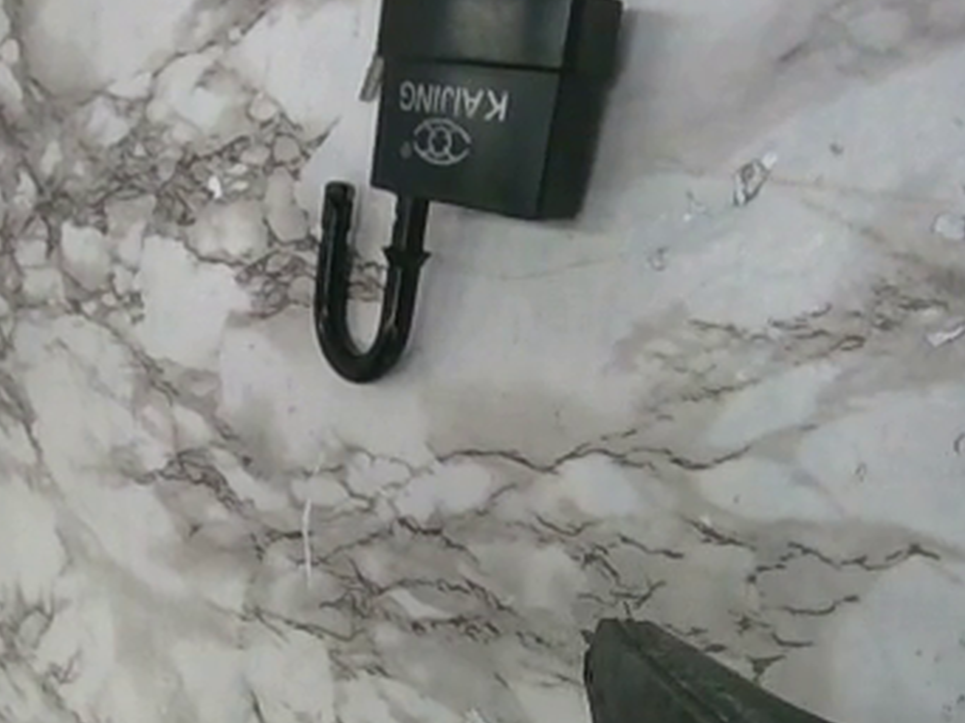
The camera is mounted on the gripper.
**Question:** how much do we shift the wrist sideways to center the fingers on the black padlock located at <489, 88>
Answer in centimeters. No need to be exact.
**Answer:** 4 to the right

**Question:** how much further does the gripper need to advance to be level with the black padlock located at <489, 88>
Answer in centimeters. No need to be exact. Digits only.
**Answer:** 14

